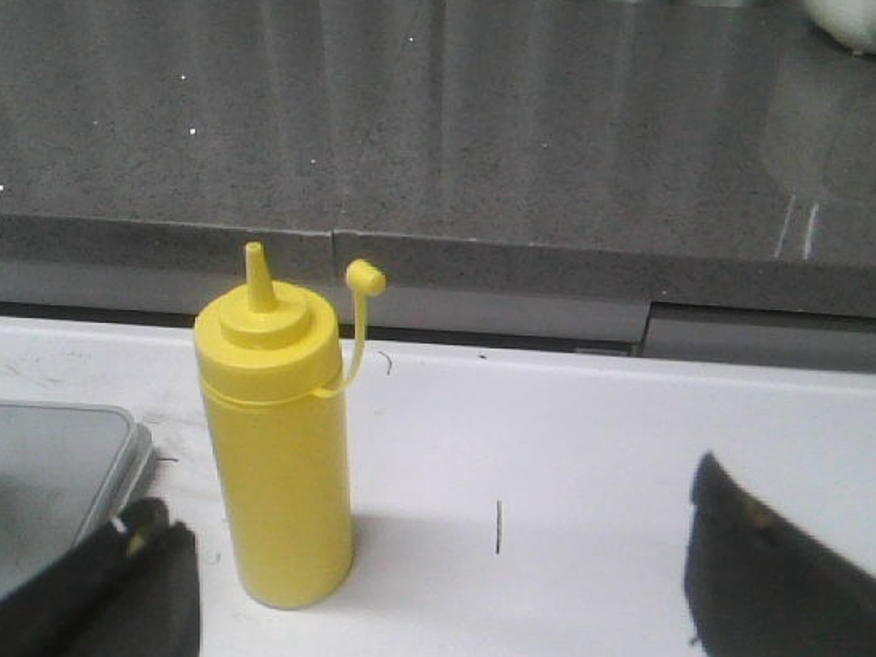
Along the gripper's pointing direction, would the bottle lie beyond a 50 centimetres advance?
no

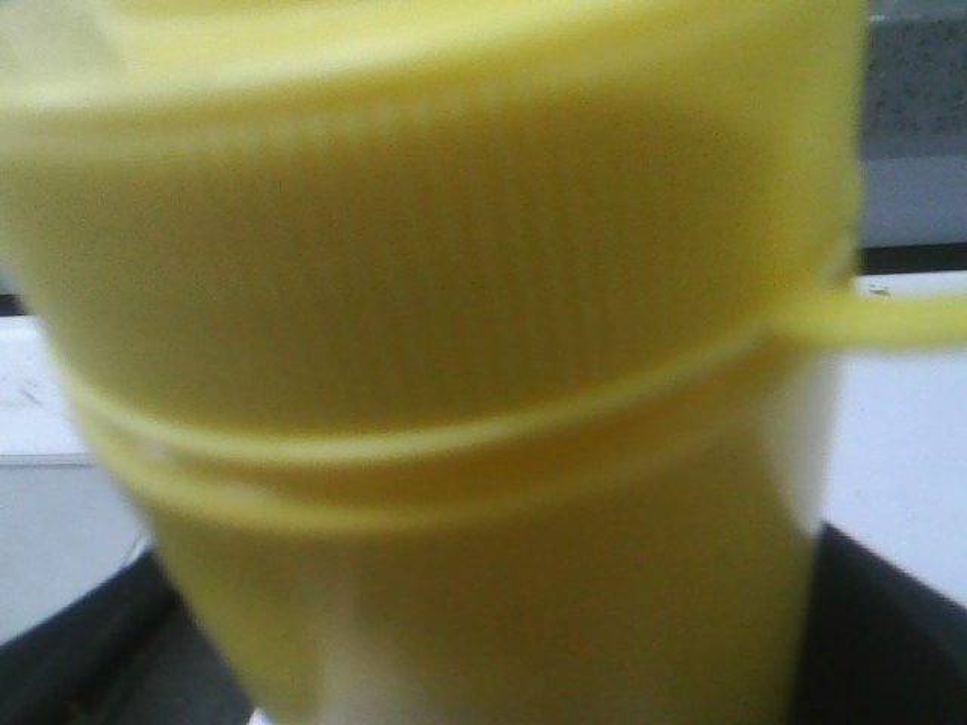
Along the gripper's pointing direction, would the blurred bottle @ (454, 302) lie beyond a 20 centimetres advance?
no

